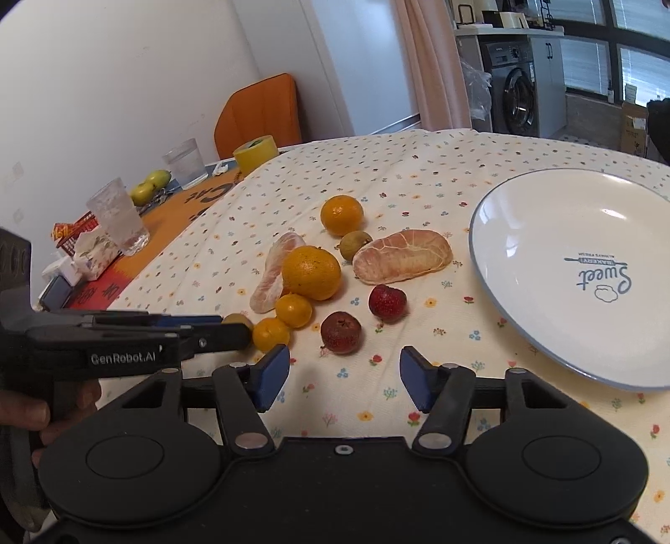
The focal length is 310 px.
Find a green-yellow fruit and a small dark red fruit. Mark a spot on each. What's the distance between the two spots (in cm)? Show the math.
Green-yellow fruit: at (354, 240), depth ≈ 24.3 cm
Small dark red fruit: at (340, 329), depth ≈ 18.3 cm
Gap across the image ≈ 6.0 cm
Depth gap = 24.3 - 18.3 = 6.0 cm
Distance = sqrt(gap across the image^2 + depth gap^2) = sqrt(6.0^2 + 6.0^2) = 8.5 cm
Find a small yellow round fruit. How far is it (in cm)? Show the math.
Position in the image: (294, 309)
Edge pixels: (278, 299), (309, 320)
Size in pixels = sqrt((309 - 278)^2 + (320 - 299)^2) = 37 px
True size ≈ 2.6 cm
Distance from the camera = focal length * true size / size in pixels = 310 * 2.6 / 37 = 21.8 cm
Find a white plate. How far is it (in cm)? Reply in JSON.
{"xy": [570, 250], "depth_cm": 18.8}
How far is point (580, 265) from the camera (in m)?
0.17
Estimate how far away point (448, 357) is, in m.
0.17
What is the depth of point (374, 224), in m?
0.29
